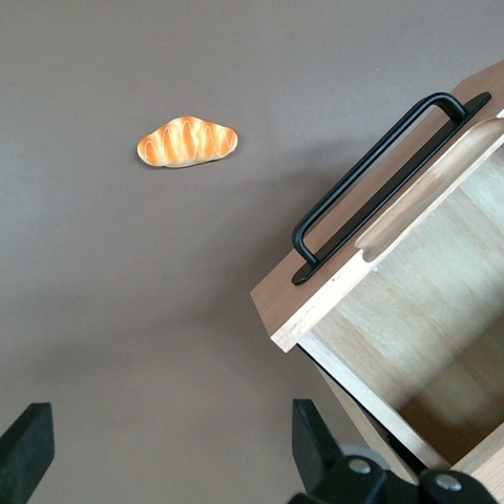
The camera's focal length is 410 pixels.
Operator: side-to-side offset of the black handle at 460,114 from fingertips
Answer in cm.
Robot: Roughly 21.2 centimeters right for the black handle at 460,114.
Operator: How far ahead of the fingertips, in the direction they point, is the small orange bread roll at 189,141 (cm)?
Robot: 41.7 centimeters or so.
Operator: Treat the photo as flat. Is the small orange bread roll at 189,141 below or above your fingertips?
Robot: In the photo, the small orange bread roll at 189,141 is above the fingertips.
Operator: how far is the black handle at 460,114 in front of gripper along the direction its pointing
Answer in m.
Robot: Roughly 0.170 meters.
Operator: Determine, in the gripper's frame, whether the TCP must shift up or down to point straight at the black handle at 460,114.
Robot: For pointing at the black handle at 460,114, the required vertical shift in the gripper's own frame is up.
